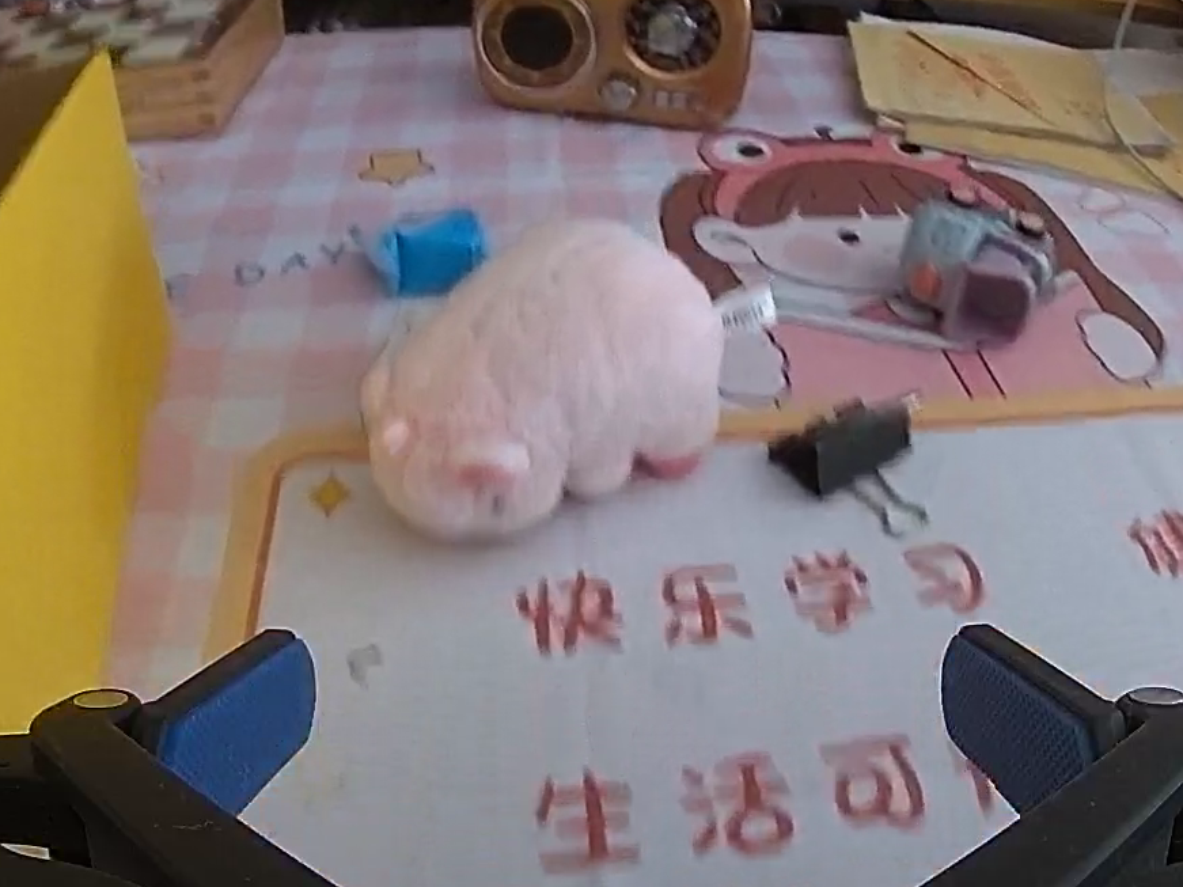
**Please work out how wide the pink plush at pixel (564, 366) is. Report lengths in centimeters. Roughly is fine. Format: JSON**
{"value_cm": 7}

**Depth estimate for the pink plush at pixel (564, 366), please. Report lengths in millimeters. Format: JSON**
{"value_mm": 264}

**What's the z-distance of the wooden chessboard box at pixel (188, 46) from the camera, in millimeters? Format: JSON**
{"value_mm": 465}

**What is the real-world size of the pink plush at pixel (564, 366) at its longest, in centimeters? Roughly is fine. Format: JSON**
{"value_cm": 10}

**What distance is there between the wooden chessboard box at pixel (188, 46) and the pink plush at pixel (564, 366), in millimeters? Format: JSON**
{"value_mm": 338}

